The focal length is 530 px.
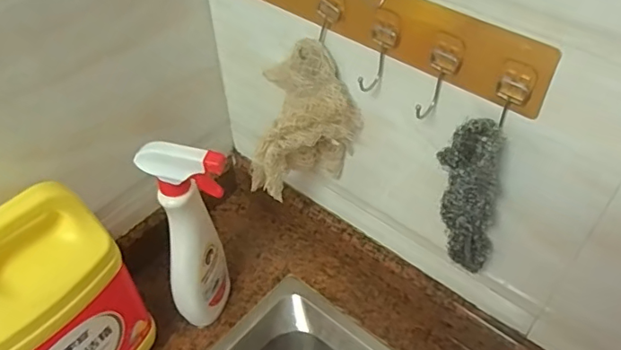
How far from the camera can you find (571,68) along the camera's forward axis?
1.236ft

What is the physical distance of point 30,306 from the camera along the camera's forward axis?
44.2 cm

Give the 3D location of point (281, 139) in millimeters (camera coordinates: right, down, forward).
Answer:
(-30, -36, 534)

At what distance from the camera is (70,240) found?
476 millimetres

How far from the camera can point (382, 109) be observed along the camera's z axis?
521mm

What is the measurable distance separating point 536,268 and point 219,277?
0.357 metres

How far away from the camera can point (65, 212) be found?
1.534 feet

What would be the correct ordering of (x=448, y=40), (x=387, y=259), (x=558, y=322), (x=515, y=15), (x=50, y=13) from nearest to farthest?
(x=515, y=15) → (x=448, y=40) → (x=50, y=13) → (x=558, y=322) → (x=387, y=259)

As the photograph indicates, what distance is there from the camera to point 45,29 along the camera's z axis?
48.8 centimetres

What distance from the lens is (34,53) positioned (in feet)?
1.604

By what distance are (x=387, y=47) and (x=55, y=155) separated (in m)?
0.363

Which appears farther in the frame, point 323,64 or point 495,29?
point 323,64

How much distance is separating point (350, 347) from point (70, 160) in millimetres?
396

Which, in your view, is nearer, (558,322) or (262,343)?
(558,322)

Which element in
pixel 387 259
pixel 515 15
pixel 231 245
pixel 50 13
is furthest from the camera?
pixel 231 245

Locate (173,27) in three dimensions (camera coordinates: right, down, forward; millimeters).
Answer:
(-155, -168, 599)

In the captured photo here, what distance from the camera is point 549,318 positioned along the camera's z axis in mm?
557

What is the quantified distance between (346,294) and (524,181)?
0.299 meters

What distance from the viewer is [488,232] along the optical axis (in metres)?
0.528

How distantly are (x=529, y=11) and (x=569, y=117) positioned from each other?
8.8 centimetres

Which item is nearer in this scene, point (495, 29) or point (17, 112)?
point (495, 29)

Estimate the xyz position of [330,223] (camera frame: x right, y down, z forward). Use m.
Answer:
(0.027, 0.064, 0.701)

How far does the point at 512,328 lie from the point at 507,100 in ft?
0.955
